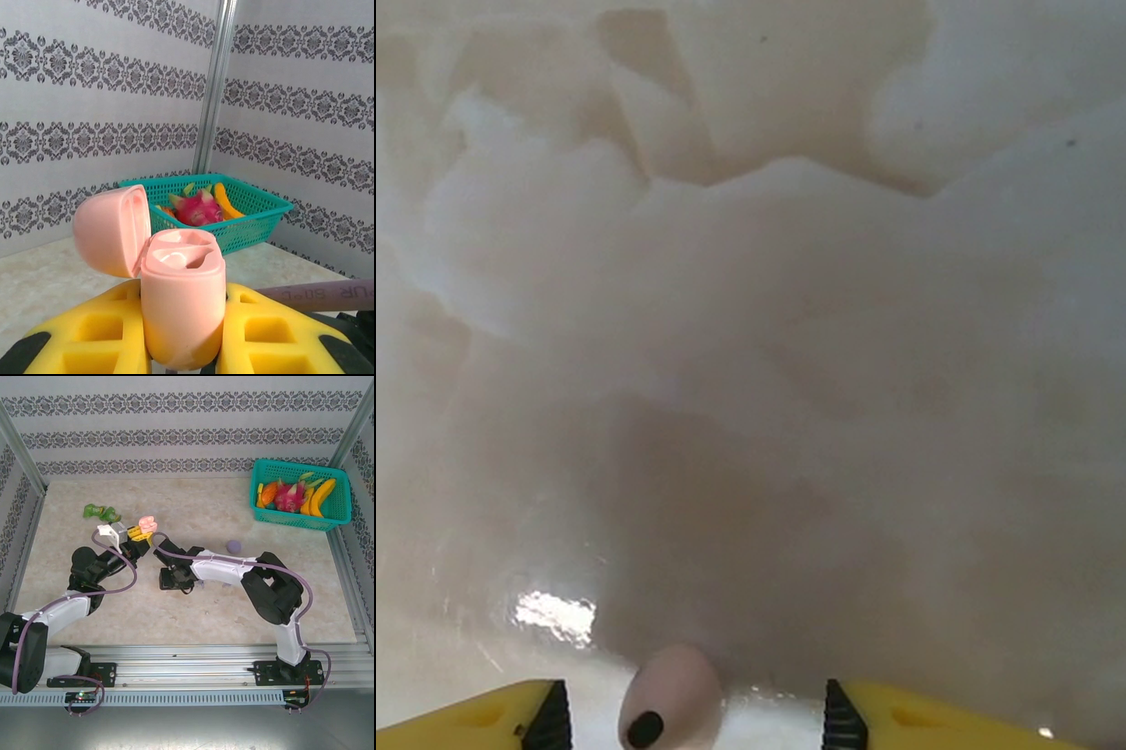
How far away is the pale pink stemmed plastic earbud @ column 663, row 724 from the hand's fingertips? (Unit: mm)
Answer:
5
